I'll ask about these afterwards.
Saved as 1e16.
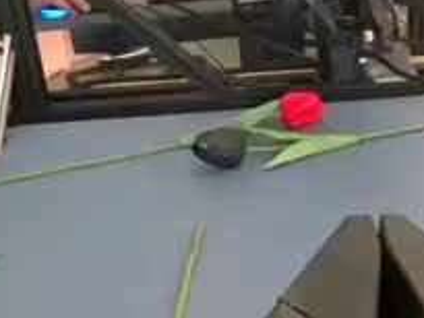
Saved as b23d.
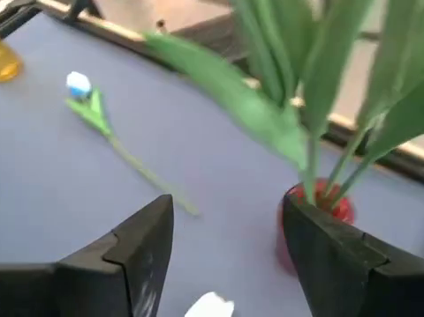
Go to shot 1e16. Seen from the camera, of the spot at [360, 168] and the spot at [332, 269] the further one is the spot at [360, 168].
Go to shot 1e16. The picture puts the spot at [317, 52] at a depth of 777 mm.
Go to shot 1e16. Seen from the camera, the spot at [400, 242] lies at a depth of 90 mm.
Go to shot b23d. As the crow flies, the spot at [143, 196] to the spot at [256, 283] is 166 mm.
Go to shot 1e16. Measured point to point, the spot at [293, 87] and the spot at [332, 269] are 679 mm apart.
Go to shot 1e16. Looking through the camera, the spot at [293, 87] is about 750 mm away.
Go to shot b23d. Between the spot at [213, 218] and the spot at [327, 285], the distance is 249 mm.
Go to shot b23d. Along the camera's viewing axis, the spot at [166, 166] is 368 mm out.
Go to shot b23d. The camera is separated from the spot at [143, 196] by 351 mm.
